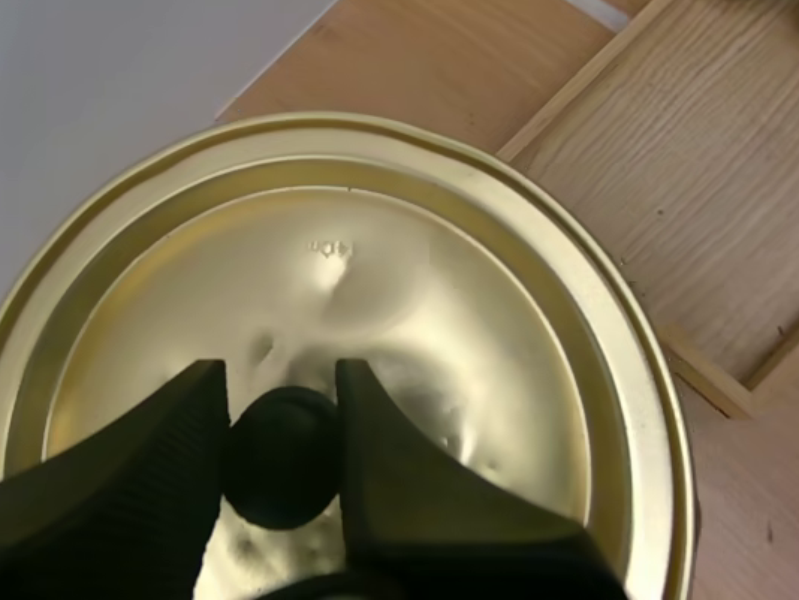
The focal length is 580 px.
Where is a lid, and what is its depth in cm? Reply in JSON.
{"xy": [289, 244], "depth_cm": 14.8}
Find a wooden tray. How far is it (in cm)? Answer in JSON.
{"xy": [674, 144], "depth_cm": 28.8}
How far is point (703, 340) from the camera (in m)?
0.263
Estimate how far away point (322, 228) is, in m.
0.148
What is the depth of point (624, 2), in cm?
32.2
